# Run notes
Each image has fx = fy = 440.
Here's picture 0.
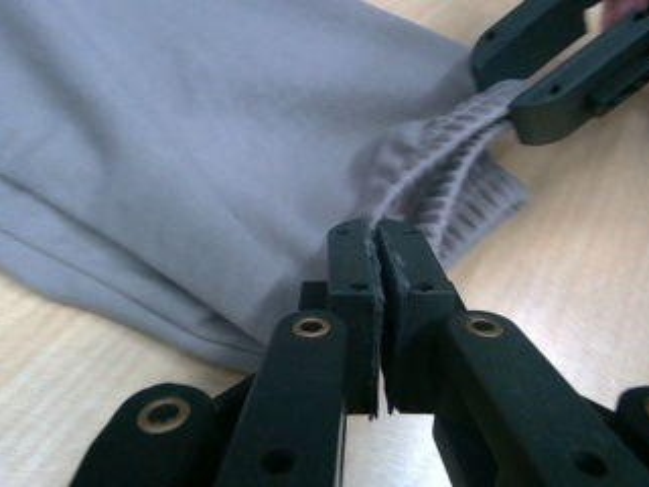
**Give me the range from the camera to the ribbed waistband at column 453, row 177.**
13.7 cm.

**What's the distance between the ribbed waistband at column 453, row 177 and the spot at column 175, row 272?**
8.8 cm.

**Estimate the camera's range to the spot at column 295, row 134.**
17.4 cm.

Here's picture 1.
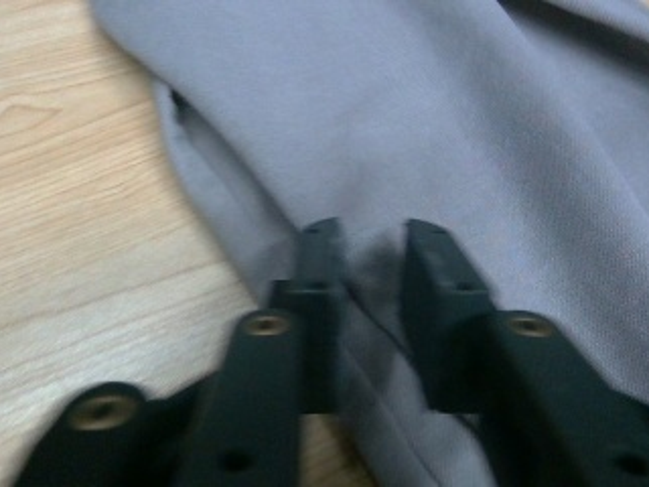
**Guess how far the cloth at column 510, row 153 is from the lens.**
11.9 cm.

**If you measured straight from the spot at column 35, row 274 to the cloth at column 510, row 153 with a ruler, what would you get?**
12.7 cm.

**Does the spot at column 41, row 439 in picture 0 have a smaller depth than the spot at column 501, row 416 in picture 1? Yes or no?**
No.

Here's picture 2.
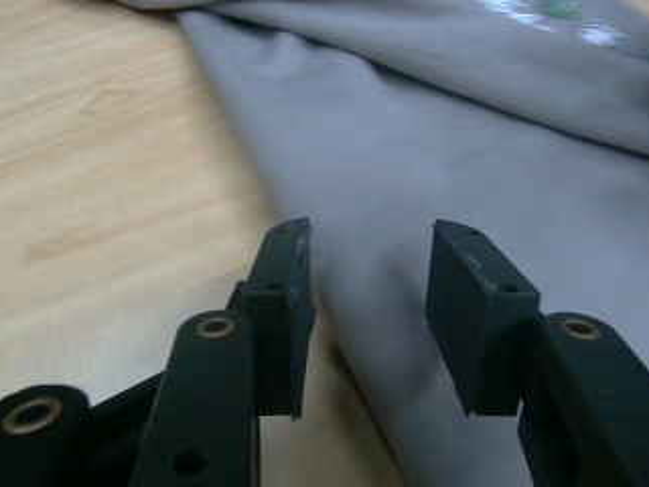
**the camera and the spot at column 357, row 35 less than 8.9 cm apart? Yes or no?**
No.

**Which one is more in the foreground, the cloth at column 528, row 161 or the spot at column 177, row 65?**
The cloth at column 528, row 161.

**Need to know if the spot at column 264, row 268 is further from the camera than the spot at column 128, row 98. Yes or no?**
No.

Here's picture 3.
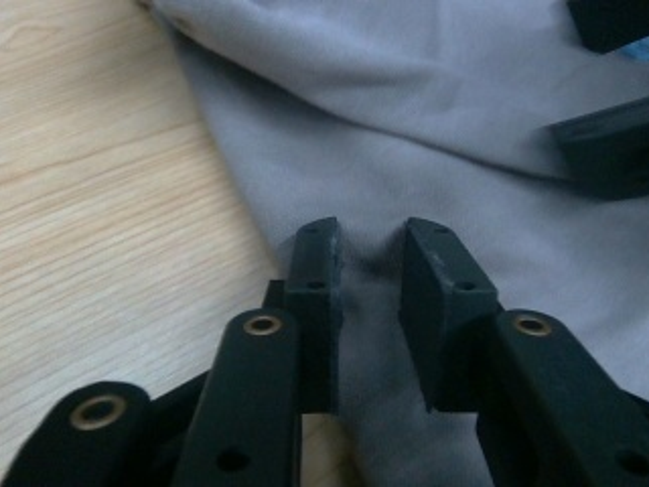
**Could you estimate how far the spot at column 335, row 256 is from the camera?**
9.1 cm.

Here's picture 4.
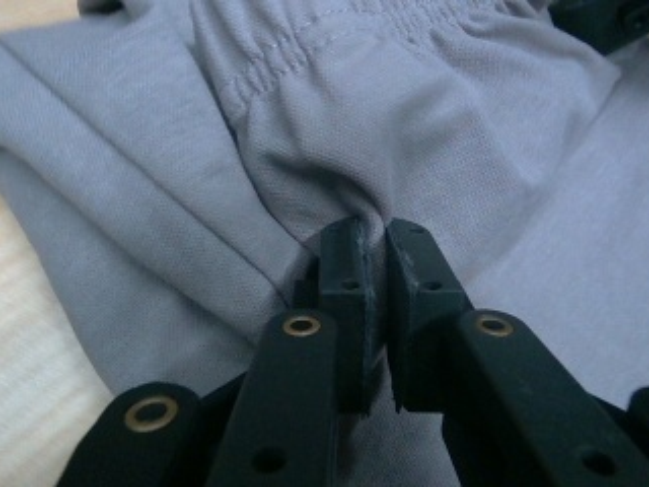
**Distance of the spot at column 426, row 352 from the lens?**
7.5 cm.

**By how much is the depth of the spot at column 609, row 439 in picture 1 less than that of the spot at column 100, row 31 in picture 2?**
14.7 cm.

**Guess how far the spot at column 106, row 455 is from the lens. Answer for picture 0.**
5.1 cm.

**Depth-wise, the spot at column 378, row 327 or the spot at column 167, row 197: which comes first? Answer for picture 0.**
The spot at column 378, row 327.

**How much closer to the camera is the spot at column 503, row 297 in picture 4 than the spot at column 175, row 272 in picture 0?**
2.2 cm.

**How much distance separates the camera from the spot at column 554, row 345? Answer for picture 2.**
6.3 cm.

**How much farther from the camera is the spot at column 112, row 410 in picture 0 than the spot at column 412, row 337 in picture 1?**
3.5 cm.

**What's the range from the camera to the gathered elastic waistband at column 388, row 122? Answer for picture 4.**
9.9 cm.

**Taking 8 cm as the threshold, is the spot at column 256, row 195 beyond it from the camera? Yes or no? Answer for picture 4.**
Yes.

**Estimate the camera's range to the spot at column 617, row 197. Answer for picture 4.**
12.2 cm.

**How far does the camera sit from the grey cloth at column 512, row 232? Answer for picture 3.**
10.6 cm.

